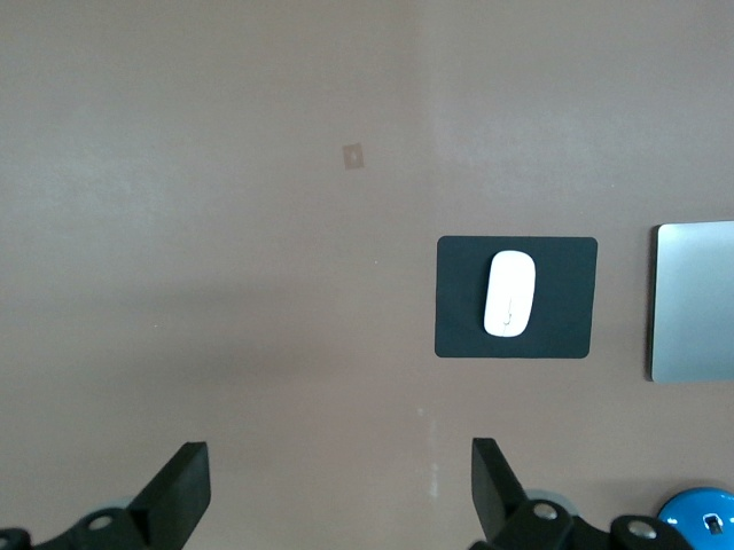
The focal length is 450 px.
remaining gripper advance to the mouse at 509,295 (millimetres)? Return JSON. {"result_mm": 404}
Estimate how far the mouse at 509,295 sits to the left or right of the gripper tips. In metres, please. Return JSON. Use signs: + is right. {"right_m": 0.187}
